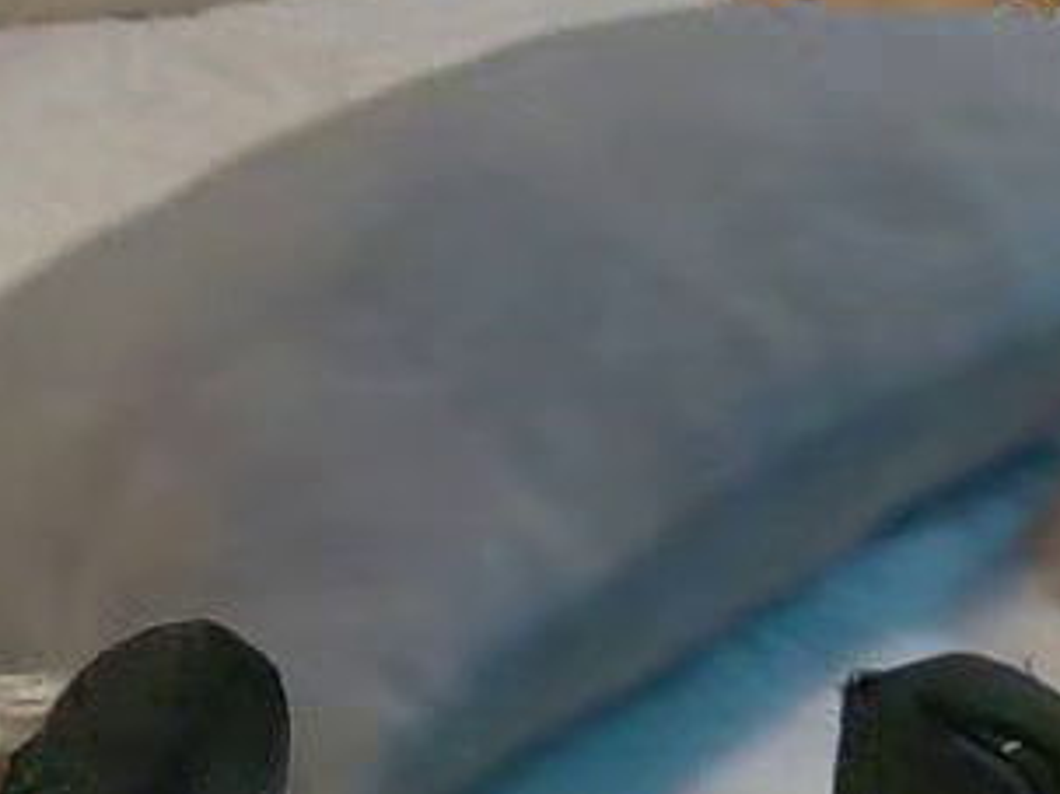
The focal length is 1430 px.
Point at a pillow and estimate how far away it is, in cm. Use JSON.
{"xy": [610, 320], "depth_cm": 32.2}
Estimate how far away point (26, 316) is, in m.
0.372
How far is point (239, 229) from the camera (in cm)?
34.0
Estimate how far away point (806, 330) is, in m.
0.339
